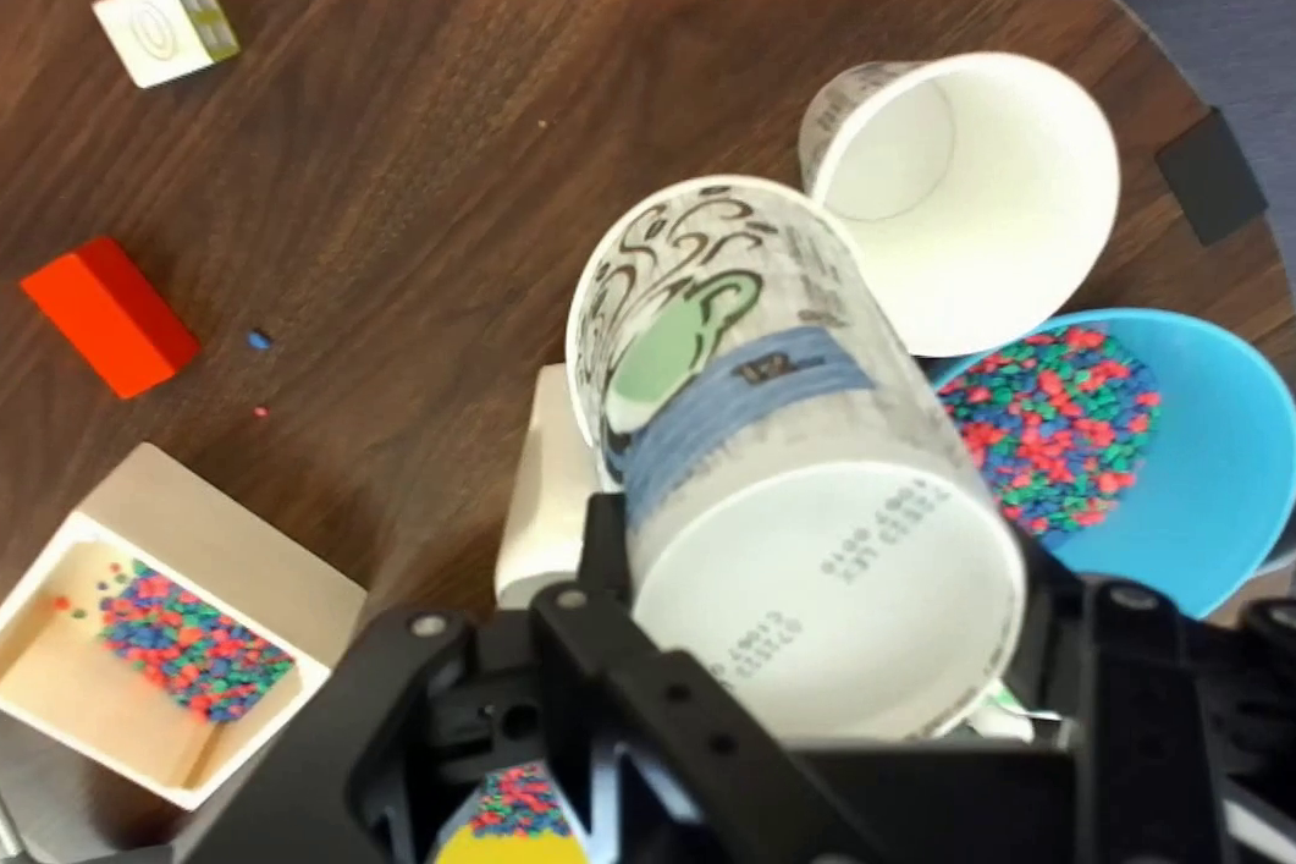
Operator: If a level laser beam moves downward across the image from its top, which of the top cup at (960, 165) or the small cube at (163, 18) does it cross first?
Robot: The small cube
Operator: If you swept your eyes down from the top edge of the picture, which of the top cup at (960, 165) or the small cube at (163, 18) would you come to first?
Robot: The small cube
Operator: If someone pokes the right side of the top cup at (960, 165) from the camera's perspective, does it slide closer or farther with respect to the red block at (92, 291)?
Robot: Closer
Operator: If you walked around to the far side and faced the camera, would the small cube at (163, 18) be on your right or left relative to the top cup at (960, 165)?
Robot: Right
